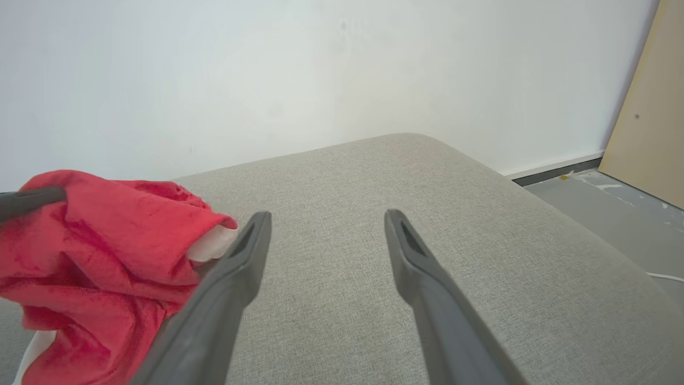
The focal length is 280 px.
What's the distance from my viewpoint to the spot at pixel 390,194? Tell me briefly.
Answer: Close to 35.9 centimeters.
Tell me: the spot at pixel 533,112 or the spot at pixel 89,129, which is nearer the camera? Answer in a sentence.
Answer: The spot at pixel 89,129 sits closer.
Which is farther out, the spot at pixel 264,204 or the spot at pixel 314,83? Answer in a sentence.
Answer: The farther one is the spot at pixel 314,83.
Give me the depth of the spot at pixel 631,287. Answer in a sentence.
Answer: I'd estimate 23.5 centimeters.
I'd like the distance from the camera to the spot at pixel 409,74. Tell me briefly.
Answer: Maybe 67.6 centimeters.
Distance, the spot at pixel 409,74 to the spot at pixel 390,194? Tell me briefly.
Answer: About 43.2 centimeters, straight-line.
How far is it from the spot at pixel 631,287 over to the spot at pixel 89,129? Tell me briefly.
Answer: Roughly 87.0 centimeters.
